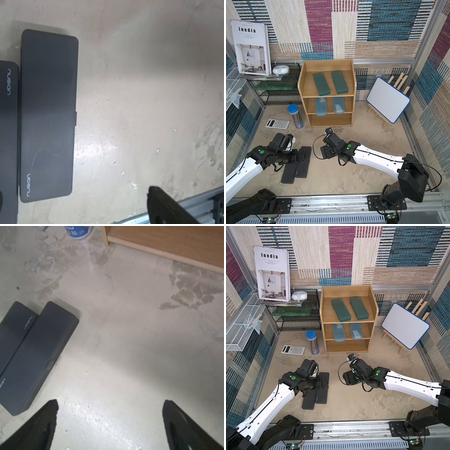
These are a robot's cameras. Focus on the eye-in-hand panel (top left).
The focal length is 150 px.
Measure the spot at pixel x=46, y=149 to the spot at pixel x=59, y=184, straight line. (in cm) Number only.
5.0
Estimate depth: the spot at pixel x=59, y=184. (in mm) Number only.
194
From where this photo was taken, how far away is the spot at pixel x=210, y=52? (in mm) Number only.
354
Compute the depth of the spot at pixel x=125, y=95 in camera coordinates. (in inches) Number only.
10.3
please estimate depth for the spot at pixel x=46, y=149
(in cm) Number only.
17.9
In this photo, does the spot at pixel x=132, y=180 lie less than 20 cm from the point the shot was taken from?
no
